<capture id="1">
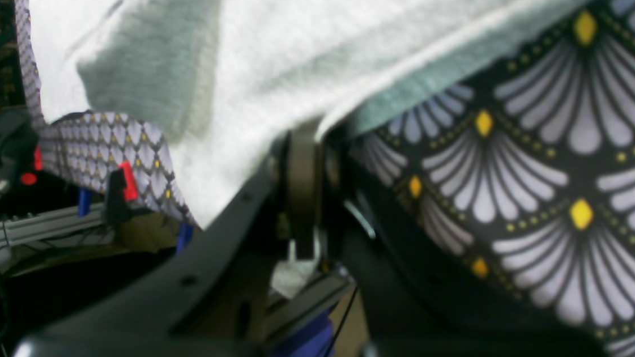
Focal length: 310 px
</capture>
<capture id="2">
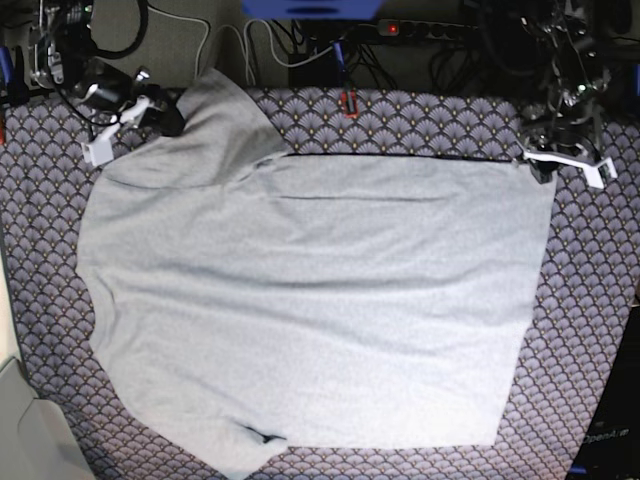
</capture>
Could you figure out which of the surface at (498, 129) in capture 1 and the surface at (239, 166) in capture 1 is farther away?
the surface at (239, 166) in capture 1
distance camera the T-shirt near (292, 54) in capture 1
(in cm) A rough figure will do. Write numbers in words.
twelve centimetres
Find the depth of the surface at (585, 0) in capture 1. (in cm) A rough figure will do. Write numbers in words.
seven centimetres
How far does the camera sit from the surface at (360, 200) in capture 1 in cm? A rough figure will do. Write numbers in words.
eight centimetres
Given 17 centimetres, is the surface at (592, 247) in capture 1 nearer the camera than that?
yes
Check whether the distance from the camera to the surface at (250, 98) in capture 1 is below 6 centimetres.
no
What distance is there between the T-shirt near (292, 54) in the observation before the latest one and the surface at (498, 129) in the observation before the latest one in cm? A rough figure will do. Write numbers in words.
eight centimetres
